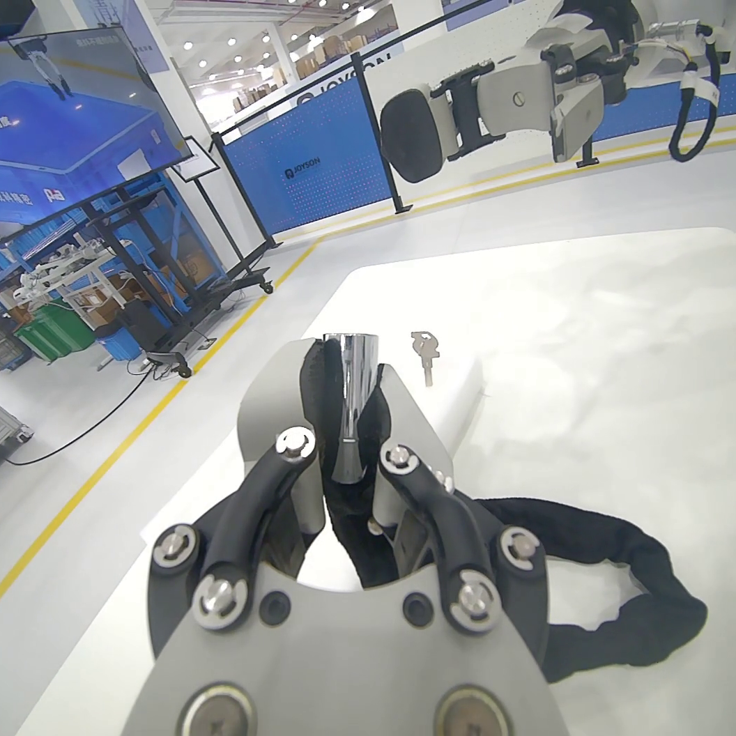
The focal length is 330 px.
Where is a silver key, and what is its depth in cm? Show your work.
Location: (424, 341)
Opposite edges: (423, 331), (431, 386)
Size in the image = √((431 − 423)² + (386 − 331)²) = 56 px
Real size ≈ 5.4 cm
Distance from the camera = focal length × real size ÷ size in the image = 330 × 5.4 ÷ 56 = 31.8 cm
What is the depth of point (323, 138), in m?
2.704
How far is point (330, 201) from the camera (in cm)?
307.4
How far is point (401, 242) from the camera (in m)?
2.387
